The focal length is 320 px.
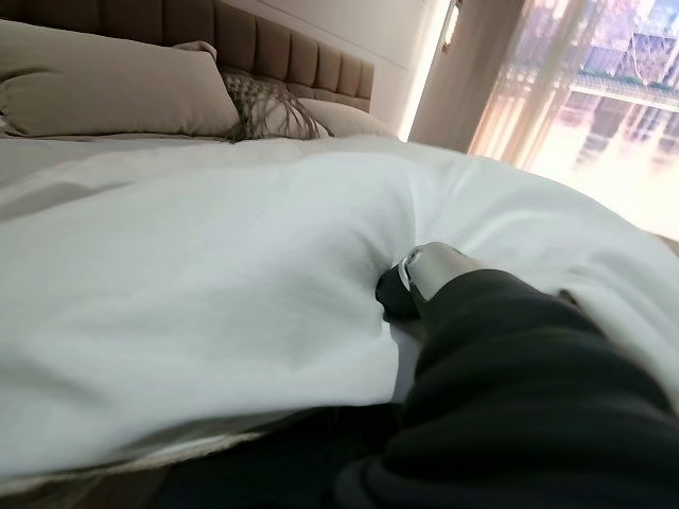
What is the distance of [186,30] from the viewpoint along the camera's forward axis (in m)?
1.101

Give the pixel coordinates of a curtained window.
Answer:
(573,95)

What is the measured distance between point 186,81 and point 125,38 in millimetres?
250

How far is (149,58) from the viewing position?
90.7 cm

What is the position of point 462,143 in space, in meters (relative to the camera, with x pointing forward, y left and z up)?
(2.827, -1.116, 0.999)

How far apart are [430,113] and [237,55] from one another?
2.048 metres

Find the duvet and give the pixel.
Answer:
[213, 276]

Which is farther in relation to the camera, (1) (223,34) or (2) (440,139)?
(2) (440,139)

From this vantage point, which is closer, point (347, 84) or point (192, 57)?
point (192, 57)

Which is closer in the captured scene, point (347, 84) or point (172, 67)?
point (172, 67)

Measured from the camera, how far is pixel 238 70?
129.6cm

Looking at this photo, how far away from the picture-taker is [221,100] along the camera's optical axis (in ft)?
3.319

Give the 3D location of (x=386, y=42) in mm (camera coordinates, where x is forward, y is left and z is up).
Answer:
(2135, -349, 1413)

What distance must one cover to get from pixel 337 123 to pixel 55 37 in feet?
3.013

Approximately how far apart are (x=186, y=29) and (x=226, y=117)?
15.16 inches

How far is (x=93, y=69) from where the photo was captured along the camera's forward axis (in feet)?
2.537

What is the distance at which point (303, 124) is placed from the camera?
1177mm

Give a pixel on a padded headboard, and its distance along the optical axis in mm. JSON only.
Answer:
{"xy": [288, 58], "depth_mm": 1453}

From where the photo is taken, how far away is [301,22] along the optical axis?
1599 mm

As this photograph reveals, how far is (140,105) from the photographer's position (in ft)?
2.709
